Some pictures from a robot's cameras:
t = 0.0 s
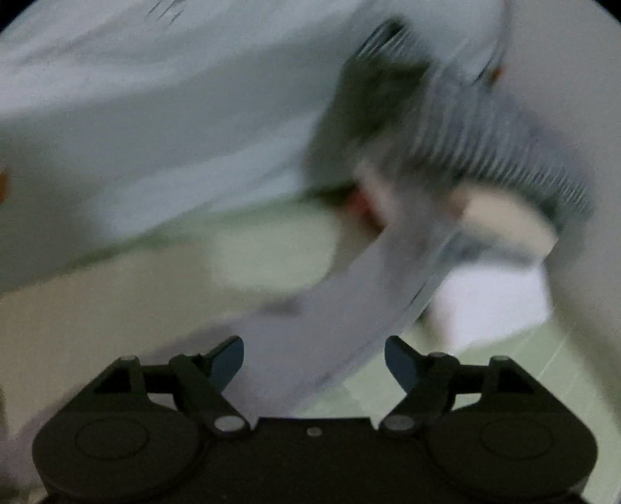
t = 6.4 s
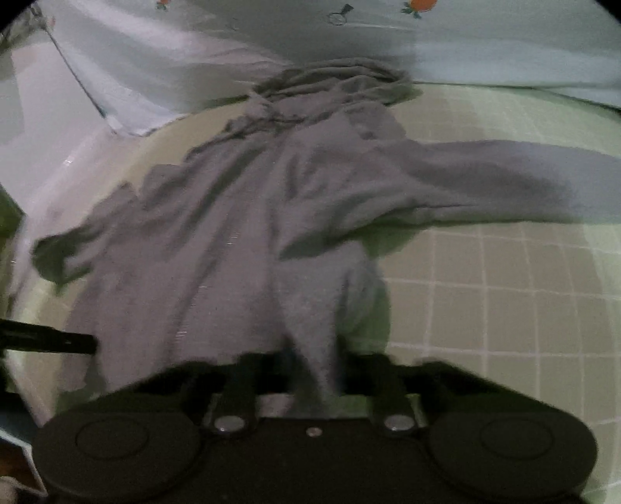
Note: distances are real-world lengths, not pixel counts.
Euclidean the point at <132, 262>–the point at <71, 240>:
19 cm
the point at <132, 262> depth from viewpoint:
26 cm
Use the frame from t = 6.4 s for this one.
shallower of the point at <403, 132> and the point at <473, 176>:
The point at <473, 176>
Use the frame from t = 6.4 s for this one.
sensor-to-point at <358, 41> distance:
36 cm
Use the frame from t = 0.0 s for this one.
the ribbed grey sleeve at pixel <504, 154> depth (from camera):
19 cm
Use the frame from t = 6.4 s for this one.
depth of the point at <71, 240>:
32 cm
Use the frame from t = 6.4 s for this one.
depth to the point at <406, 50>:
35 cm
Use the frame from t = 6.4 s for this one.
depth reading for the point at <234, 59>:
43 cm
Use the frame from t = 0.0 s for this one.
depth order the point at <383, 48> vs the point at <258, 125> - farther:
The point at <258, 125>
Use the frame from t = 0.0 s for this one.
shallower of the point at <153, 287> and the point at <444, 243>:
The point at <444, 243>
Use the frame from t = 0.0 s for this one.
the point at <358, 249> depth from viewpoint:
38 cm
